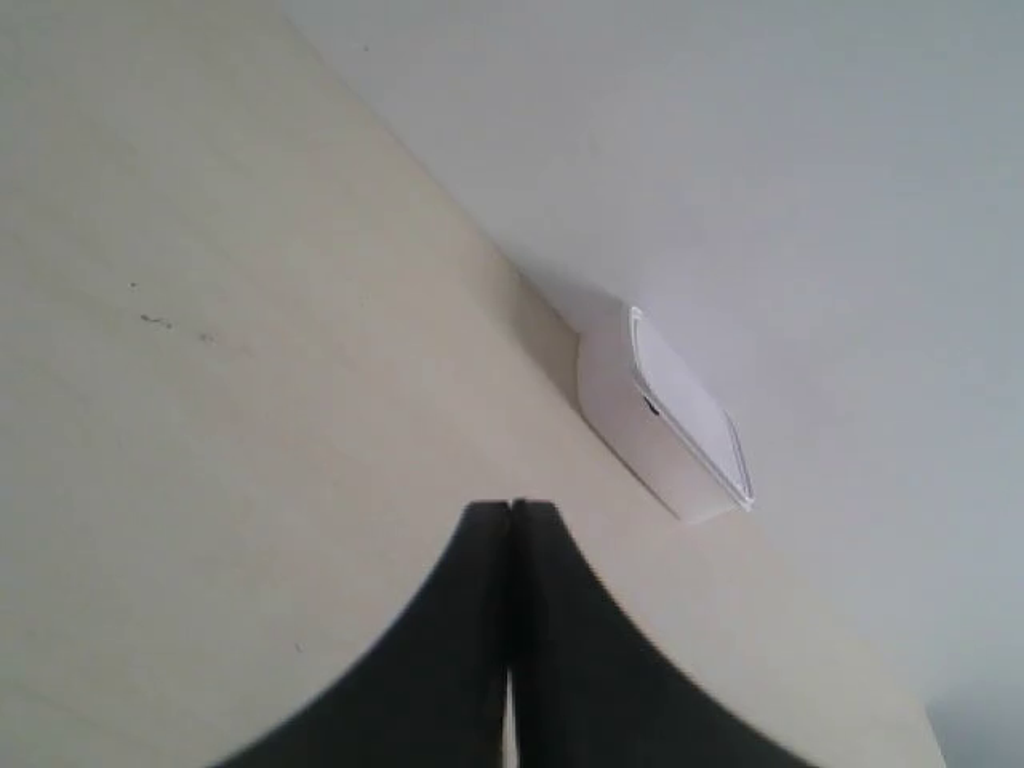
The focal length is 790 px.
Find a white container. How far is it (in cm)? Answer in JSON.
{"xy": [645, 400], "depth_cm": 62.8}
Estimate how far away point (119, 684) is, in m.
0.247
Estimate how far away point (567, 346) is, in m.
0.710
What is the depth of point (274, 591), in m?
0.312
